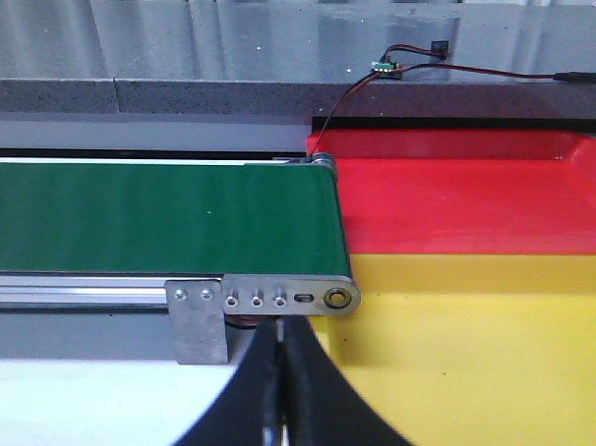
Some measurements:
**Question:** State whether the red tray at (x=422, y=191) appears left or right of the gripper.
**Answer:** right

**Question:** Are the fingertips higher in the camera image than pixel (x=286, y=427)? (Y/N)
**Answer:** Y

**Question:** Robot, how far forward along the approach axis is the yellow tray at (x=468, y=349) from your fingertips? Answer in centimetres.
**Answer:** 18cm

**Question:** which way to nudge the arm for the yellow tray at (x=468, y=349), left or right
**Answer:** right

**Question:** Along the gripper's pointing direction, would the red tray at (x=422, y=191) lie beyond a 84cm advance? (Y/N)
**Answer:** N

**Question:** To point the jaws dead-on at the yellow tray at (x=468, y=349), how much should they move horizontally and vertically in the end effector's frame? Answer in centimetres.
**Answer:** 12cm right and 12cm down

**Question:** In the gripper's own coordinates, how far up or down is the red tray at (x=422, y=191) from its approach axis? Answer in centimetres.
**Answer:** 8cm down

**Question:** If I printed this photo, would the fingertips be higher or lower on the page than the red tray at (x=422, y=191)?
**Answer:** lower

